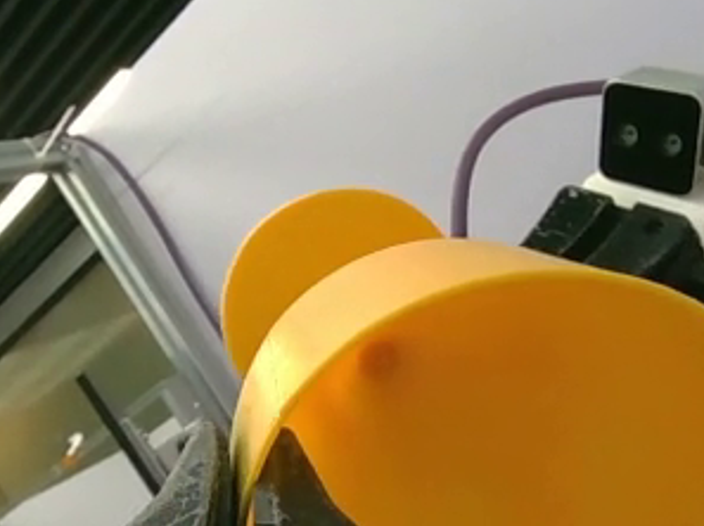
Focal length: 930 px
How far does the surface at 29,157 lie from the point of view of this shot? 36.4 inches
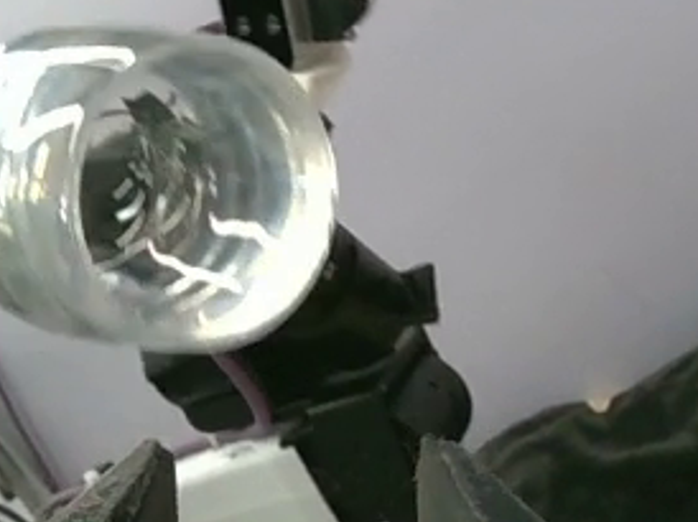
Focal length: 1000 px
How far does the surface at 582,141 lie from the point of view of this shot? 29.5 inches
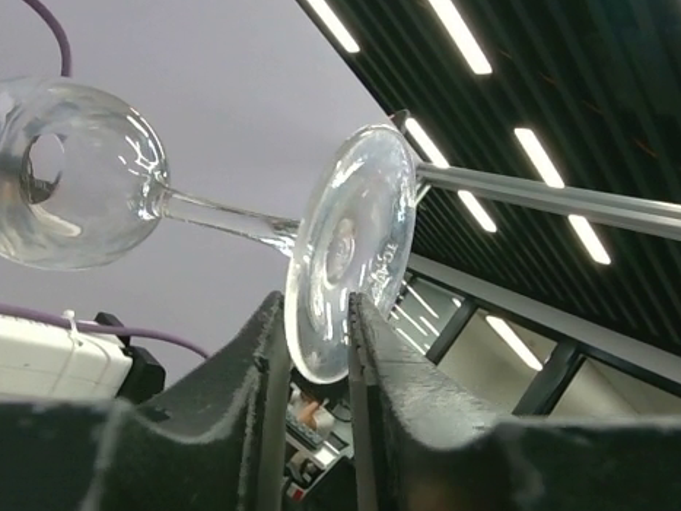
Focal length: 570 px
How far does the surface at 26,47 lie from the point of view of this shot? 26.7 inches
